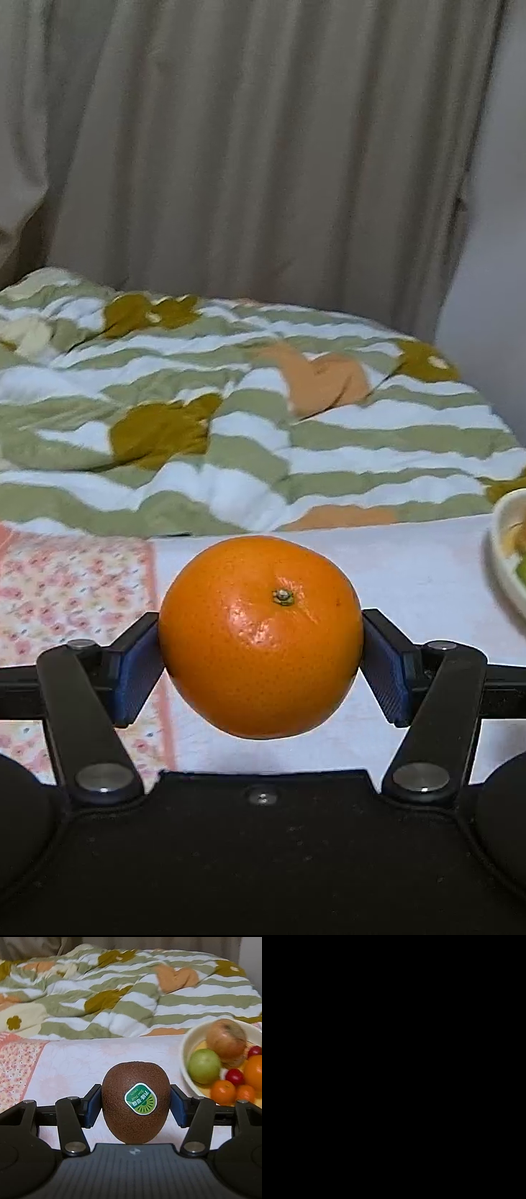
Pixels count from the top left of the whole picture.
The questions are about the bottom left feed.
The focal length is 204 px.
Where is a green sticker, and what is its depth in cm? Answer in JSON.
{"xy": [139, 1098], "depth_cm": 11.6}
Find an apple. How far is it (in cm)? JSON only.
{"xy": [204, 1066], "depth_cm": 27.0}
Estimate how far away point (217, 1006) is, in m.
0.743
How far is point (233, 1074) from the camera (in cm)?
27.2
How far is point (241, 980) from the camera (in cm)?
86.6
